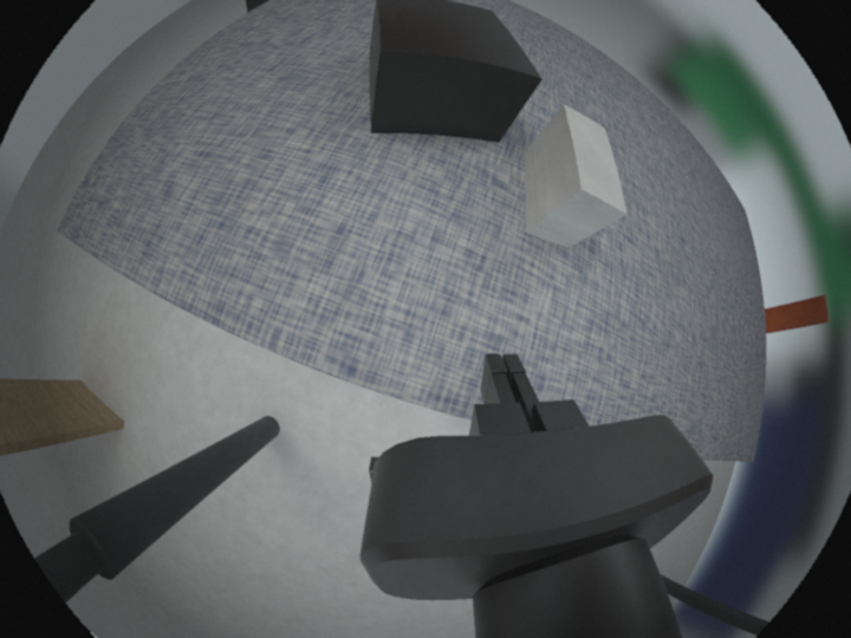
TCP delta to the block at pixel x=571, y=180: Right 8 centimeters, up 10 centimeters, forward 10 centimeters
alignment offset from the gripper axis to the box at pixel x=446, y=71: Left 2 centimeters, up 19 centimeters
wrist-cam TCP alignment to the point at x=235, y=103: Left 26 centimeters, up 22 centimeters
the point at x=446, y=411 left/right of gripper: Left
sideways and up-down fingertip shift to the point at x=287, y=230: Left 15 centimeters, up 6 centimeters
